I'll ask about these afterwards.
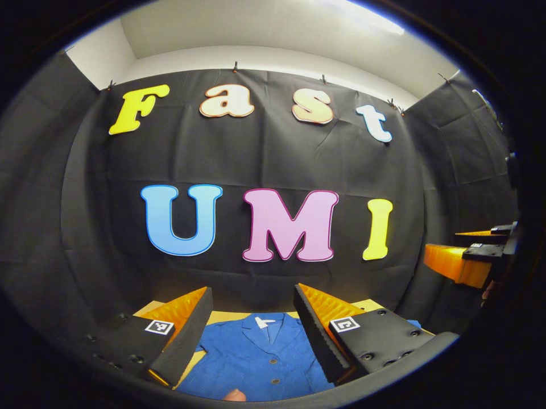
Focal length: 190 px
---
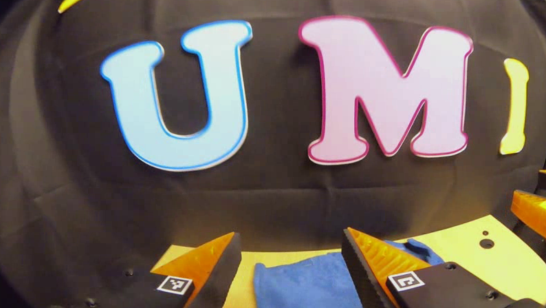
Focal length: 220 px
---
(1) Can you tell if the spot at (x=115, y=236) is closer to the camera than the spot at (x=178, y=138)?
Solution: No.
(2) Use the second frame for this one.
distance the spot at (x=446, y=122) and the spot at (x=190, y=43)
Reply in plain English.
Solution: Around 56.8 cm, point to point.
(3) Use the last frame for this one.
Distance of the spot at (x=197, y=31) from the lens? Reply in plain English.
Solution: Looks like 34.1 cm.
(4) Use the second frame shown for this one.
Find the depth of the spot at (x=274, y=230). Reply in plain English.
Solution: About 53.5 cm from the camera.
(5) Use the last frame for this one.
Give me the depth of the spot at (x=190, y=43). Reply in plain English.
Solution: 35.1 cm.
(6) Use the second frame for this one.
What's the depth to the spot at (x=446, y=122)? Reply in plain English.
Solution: The camera is 37.5 cm from the spot at (x=446, y=122).
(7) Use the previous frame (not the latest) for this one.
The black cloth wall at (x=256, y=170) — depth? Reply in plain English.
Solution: 65.2 cm.
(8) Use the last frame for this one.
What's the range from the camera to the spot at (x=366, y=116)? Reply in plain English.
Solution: It's 38.5 cm away.
